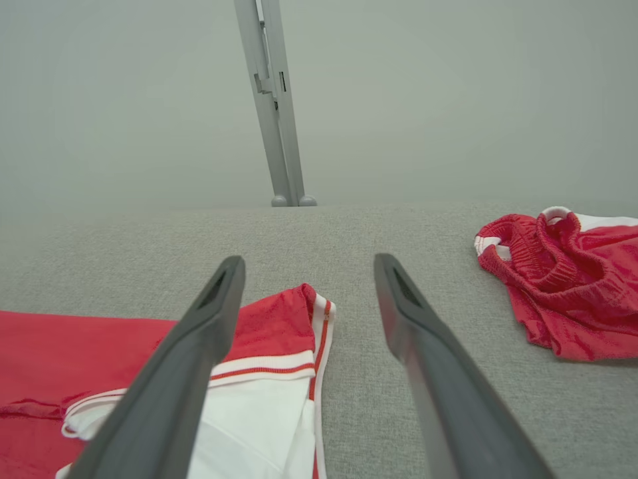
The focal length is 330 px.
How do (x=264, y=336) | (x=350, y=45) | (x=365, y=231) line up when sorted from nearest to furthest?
1. (x=264, y=336)
2. (x=365, y=231)
3. (x=350, y=45)

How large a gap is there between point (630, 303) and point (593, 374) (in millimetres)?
49

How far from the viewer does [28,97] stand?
0.713 metres

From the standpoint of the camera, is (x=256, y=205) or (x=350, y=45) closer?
(x=350, y=45)

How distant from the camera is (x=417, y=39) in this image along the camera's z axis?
21.59 inches

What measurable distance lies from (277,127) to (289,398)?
1.932 feet

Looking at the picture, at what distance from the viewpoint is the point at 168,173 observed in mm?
779

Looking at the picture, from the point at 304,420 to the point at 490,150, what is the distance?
0.616 metres

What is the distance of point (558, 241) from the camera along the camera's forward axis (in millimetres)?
259

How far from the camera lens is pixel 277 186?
75.7 cm

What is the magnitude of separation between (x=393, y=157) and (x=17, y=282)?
0.628 meters

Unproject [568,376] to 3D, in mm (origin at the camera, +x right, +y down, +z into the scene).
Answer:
(155, 85, 210)

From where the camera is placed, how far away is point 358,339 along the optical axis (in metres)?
0.244

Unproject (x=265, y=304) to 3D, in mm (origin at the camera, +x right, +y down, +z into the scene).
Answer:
(-38, 46, 232)

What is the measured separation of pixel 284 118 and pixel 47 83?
564mm

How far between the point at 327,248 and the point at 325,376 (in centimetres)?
14.8

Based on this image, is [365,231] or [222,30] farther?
[222,30]

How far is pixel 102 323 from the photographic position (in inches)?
10.86

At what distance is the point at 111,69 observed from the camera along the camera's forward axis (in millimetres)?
655

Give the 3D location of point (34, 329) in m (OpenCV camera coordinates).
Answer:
(-0.257, 0.082, 0.274)

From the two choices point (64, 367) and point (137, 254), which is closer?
point (64, 367)

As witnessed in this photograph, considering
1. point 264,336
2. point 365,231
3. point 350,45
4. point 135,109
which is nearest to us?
point 264,336

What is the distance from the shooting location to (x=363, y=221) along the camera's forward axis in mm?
393
